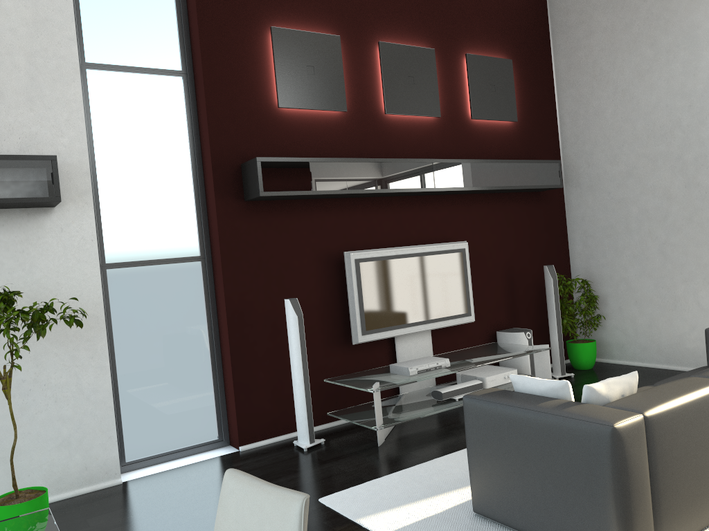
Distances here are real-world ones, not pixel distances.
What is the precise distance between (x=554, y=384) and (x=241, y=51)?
11.8 ft

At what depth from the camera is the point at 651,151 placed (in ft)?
20.4

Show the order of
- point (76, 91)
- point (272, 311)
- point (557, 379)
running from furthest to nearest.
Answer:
1. point (557, 379)
2. point (272, 311)
3. point (76, 91)

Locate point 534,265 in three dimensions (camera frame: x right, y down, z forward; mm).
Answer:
(2008, -4, 6836)

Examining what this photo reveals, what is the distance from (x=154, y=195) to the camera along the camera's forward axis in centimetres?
480

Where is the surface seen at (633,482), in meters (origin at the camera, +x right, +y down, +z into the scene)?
(1.16, 0.91, 2.56)

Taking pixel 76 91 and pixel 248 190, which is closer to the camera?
pixel 76 91

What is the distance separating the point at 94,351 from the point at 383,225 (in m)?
2.71

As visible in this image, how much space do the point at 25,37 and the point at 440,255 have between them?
3764mm

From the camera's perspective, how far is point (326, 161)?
5056 millimetres

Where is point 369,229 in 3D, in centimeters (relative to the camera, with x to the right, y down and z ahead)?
(14, -33, 563)

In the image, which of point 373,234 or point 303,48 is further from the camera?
point 373,234

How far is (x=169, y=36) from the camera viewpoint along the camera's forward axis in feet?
16.1

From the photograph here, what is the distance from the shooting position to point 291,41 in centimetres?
520

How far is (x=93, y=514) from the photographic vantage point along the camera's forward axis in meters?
3.83

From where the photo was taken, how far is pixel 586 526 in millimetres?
2657

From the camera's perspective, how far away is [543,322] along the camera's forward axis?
6877 mm

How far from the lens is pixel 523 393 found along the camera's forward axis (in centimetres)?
316

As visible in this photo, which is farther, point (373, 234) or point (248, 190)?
point (373, 234)

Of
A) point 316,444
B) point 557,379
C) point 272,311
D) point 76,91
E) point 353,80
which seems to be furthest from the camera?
point 557,379

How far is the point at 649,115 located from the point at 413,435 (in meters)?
4.06

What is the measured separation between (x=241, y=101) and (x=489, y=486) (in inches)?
137

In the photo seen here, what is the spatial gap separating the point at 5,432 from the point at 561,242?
5.77 m
